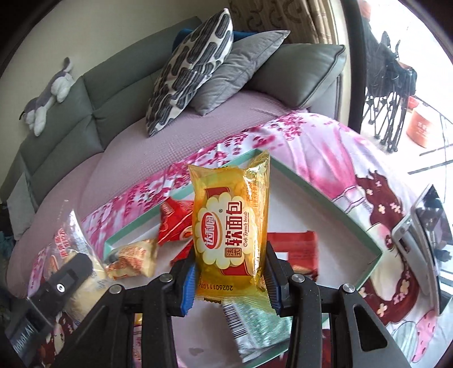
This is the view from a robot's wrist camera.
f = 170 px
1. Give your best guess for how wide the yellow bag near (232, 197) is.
42 mm
